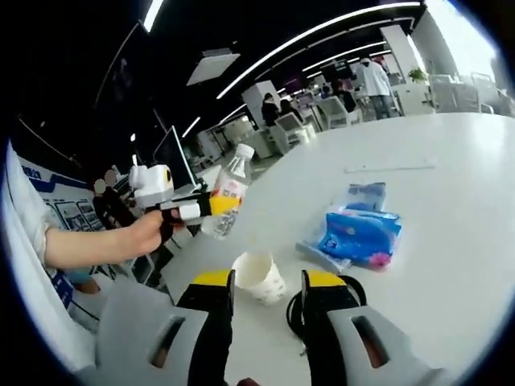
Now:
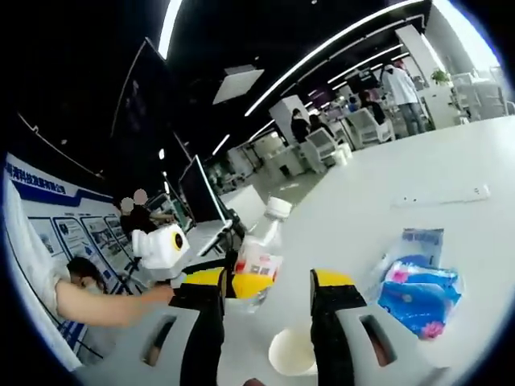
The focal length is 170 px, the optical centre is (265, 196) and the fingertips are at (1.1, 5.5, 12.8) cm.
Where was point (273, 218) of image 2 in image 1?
[240, 157]
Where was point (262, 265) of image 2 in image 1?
[231, 190]
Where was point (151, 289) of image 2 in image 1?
[141, 216]
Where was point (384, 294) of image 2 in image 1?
[329, 229]
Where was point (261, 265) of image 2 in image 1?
[231, 190]
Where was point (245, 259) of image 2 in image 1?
[218, 187]
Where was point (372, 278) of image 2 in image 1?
[319, 219]
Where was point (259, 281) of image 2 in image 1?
[229, 201]
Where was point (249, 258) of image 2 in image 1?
[221, 185]
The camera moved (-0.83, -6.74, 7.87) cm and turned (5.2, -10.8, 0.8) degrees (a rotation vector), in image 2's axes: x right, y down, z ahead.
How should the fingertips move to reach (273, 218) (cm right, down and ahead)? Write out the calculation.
Same point in image 1: (240, 157)
Lens distortion: small
Without the rotation = (240, 157) rotated by (-5.2, 10.8, -0.8) degrees = (272, 173)
Disparity in y = 173 - 218 = -45 px
Pixels from centre = 173 - 196 = -23 px
Depth = (focal length × move down - pixels from centre × move ahead) / disparity = (170 × (-6.74) - (-23) × 7.87) / (-45) = (-1145.8 - (-181.01)) / (-45) = -964.79 / (-45) = 21.4 cm
Right of the camera ≈ 0.9 cm
Down from the camera ≈ 2.9 cm
From the fingertips = (right, down, depth) - fingertips = (0.9, 2.9, 21.4) - (1.1, 5.5, 12.8) = (-0.2, -2.6, 8.6) cm
Between the fingers? no
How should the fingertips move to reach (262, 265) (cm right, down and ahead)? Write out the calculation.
Same point in image 1: (231, 190)
Lens distortion: too large to triangulate
Estimated depth ≈ 19.4 cm
Right of the camera ≈ -0.4 cm
Down from the camera ≈ 8.4 cm
From the fingertips = (right, down, depth) - fingertips = (-0.4, 8.4, 19.4) - (1.1, 5.5, 12.8) = (-1.5, 2.9, 6.6) cm
Between the fingers? no
